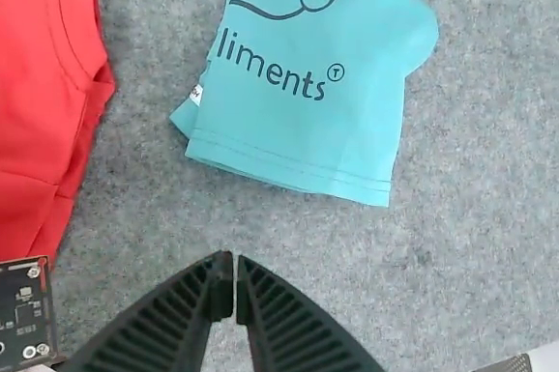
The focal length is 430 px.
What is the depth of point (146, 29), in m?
0.276
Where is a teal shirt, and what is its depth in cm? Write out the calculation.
Location: (322, 106)
Edge pixels: (214, 43), (403, 99)
Apparent size = sqrt((403 - 214)**2 + (99 - 43)**2) = 197 px
Physical size ~ 13.0 cm
Distance = focal length * physical size / apparent size = 430 * 13.0 / 197 = 28.4 cm
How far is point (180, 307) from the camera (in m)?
0.107
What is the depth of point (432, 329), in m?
0.350
